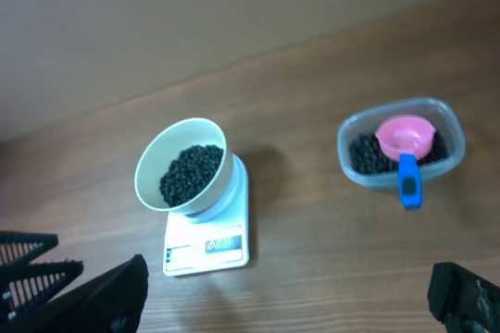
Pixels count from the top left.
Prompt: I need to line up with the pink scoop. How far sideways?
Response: Right 0.162 meters.

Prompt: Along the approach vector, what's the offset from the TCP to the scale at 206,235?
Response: 0.326 meters.

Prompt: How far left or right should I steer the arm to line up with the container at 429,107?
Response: Right 0.190 meters.

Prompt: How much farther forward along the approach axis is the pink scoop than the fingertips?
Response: 0.349 meters.

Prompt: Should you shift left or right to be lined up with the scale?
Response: Left.

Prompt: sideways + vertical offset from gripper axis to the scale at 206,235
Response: Left 0.143 meters, down 0.236 meters.

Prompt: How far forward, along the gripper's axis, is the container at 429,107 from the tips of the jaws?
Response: 0.349 meters.

